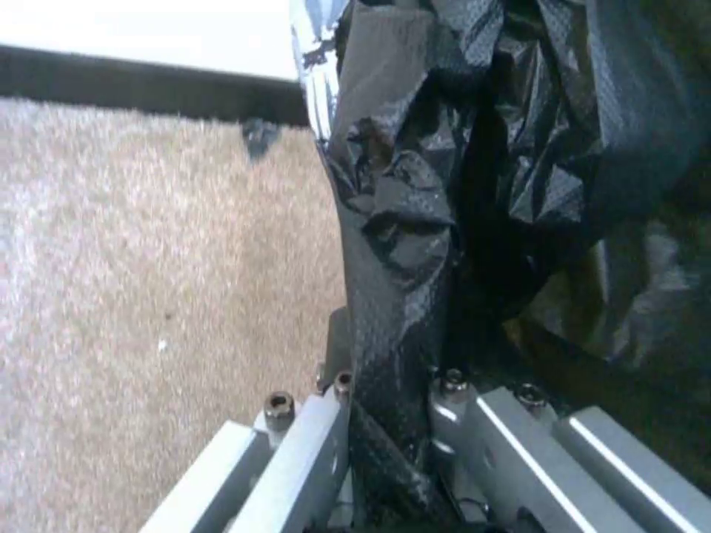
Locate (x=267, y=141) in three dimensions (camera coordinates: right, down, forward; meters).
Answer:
(-0.111, -0.125, 0.462)

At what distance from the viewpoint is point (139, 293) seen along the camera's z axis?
14.40 inches

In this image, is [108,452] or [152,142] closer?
[108,452]

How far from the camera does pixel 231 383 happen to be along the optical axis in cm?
35.7

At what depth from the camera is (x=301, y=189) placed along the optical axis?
45.0 centimetres

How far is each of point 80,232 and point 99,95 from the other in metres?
0.131

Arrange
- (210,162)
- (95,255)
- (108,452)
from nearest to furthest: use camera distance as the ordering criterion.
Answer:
(108,452) → (95,255) → (210,162)

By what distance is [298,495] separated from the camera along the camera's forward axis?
70mm

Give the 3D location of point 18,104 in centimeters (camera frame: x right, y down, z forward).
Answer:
(-38.2, -14.2, 40.7)

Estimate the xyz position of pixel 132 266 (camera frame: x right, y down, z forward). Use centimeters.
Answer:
(-23.1, -0.3, 37.3)

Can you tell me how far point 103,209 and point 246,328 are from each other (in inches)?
7.30

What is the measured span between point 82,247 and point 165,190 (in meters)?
0.092

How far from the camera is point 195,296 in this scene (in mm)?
377

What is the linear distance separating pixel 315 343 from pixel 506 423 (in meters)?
0.319

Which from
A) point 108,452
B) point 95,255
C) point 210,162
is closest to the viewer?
point 108,452

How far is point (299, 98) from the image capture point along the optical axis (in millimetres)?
451

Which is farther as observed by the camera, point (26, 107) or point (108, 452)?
point (26, 107)

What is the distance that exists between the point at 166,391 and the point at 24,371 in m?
0.122

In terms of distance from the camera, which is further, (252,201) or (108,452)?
(252,201)

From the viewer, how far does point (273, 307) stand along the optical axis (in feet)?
1.287

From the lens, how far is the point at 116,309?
0.356 meters

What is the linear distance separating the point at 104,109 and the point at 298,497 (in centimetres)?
49.2

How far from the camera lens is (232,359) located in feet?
1.196
